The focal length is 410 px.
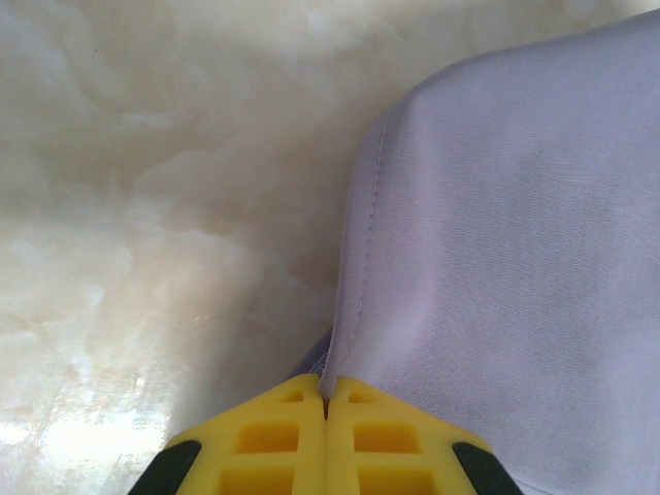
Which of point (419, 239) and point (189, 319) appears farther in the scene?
point (189, 319)

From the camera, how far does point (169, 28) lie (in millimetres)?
120

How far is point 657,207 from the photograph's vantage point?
0.377ft

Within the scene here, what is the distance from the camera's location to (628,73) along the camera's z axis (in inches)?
4.54

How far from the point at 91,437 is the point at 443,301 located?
121mm

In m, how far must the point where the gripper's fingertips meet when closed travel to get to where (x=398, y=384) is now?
0.032

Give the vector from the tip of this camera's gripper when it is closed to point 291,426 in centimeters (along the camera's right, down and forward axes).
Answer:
(-0.6, -0.3, -2.3)

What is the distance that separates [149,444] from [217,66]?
0.129 meters

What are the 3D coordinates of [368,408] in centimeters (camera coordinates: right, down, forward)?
(0.8, 2.9, 7.5)

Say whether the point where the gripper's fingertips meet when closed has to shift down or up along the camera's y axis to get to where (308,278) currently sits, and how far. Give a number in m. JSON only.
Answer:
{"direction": "up", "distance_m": 0.024}

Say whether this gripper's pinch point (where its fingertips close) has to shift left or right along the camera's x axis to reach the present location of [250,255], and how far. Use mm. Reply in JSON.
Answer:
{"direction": "left", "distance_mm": 26}

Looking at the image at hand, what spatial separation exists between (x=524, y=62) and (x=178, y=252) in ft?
0.400

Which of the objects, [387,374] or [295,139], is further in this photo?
[295,139]

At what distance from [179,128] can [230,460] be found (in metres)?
0.101

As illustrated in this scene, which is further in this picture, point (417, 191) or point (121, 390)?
point (121, 390)

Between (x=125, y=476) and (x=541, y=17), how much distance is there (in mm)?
247

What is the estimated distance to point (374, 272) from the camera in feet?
0.336

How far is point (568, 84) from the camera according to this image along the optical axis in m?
0.116

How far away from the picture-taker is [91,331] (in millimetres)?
126

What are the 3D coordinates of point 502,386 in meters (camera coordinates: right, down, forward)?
(0.055, 0.041, 0.122)

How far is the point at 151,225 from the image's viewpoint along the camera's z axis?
12.8cm

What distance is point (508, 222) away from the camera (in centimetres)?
11.5

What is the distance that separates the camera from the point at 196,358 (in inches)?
5.55

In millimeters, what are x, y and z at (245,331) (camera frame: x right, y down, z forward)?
(-28, 29, 147)

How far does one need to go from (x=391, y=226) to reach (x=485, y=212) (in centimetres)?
3.0
